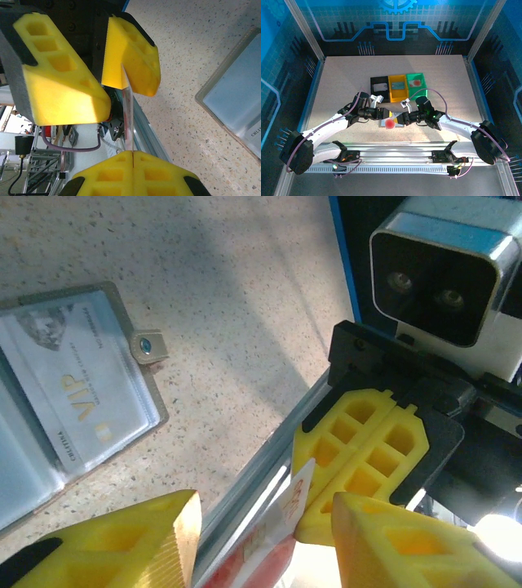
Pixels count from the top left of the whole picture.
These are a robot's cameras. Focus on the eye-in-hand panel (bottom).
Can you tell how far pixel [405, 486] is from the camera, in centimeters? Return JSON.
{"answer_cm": 11.1}
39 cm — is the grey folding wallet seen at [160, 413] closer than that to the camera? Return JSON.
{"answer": true}
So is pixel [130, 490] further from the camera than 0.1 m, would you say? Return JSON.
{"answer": true}
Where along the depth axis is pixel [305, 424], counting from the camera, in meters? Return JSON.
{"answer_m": 0.136}
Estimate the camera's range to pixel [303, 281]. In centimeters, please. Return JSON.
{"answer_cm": 45.2}
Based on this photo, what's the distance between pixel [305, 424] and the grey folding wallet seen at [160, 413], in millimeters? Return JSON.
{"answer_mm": 132}
